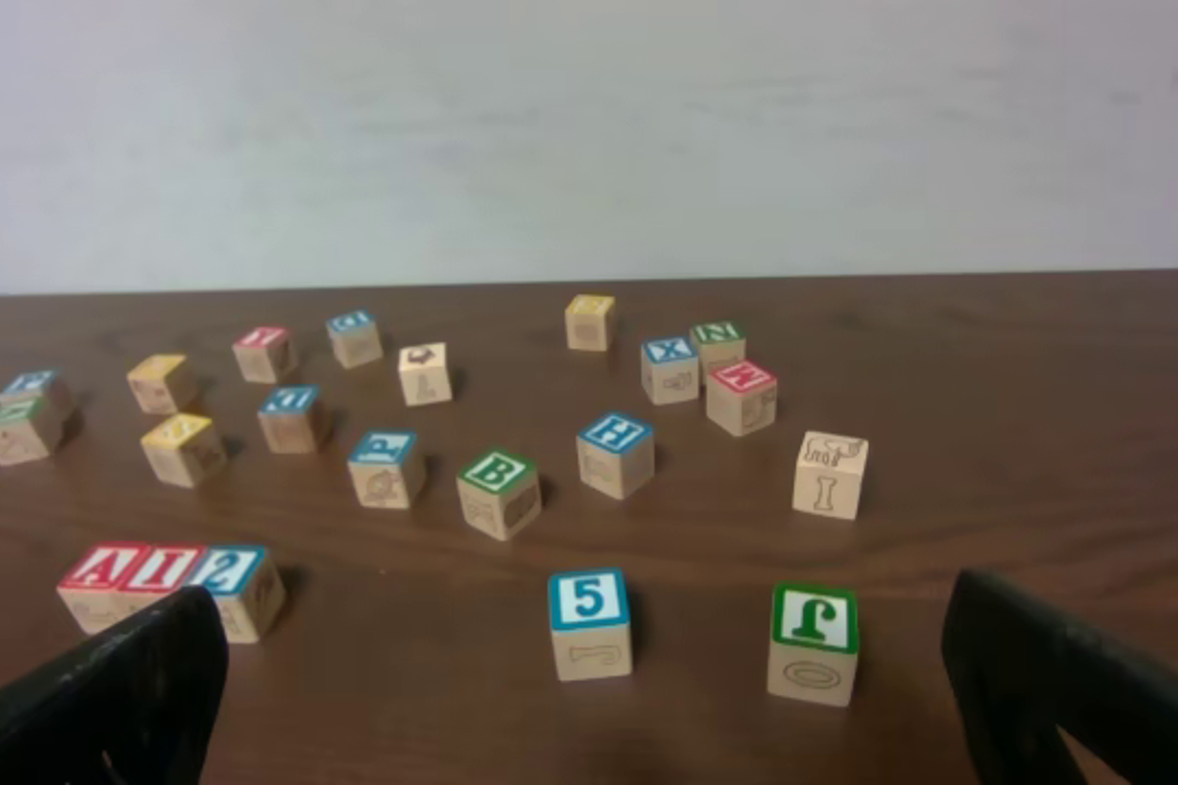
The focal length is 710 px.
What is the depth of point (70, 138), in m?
0.635
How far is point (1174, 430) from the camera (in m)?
0.385
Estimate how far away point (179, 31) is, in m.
0.572
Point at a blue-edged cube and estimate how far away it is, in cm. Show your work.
Position in the image: (618, 437)
Opposite edges: (615, 413), (615, 496)
Span in the image = 496 − 413 = 83 px
Physical span ≈ 4.4 cm
Distance = focal length × physical span / span in the image = 710 × 4.4 / 83 = 37.6 cm
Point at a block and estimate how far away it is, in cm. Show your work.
Position in the image: (812, 657)
Opposite edges: (808, 701), (820, 588)
Span in the image = √((820 − 808)² + (701 − 588)²) = 114 px
Physical span ≈ 4.1 cm
Distance = focal length × physical span / span in the image = 710 × 4.1 / 114 = 25.5 cm
